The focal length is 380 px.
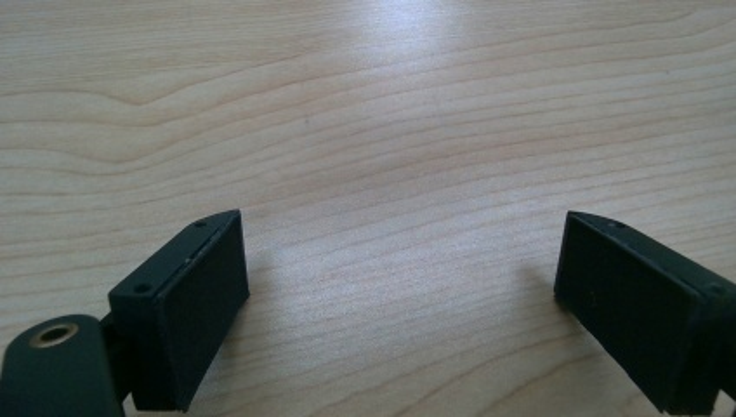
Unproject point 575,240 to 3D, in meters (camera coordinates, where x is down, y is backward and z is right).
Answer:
(0.007, -0.082, 0.045)

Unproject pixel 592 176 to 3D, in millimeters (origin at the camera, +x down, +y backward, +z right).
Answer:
(-10, -118, 71)

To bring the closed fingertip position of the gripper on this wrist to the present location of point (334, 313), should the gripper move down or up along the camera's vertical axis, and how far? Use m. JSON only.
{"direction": "down", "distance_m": 0.020}

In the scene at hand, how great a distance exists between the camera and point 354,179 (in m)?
0.117

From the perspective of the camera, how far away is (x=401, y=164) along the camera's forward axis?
0.120 meters

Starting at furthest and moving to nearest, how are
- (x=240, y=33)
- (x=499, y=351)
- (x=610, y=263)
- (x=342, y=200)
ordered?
(x=240, y=33)
(x=342, y=200)
(x=499, y=351)
(x=610, y=263)

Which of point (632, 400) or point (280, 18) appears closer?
point (632, 400)

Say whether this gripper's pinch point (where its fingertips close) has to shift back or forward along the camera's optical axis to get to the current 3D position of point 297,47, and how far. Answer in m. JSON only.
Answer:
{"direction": "forward", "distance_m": 0.032}

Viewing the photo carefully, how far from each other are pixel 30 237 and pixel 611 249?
149mm

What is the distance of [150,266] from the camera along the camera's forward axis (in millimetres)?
66

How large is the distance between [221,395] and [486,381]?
64 mm

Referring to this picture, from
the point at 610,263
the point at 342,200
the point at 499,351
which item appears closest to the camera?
the point at 610,263

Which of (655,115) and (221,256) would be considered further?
(655,115)

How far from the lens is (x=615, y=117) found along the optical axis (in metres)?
0.130

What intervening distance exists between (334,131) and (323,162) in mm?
13

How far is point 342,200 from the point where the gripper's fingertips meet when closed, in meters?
0.020

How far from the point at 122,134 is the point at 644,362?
0.154m

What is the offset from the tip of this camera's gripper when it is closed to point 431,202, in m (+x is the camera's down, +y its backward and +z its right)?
(-0.009, 0.000, 0.009)

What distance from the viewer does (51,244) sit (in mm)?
107

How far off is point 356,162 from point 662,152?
0.101 metres

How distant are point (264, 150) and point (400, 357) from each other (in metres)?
0.075

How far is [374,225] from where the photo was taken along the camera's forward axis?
11.0cm

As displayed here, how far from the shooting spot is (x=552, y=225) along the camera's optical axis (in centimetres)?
11.0

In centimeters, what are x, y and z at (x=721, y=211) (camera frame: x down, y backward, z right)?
(0.1, -11.3, 10.6)

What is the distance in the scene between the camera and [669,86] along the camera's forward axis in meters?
0.137

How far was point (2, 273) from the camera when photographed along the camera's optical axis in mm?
103

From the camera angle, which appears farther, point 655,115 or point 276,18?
point 276,18
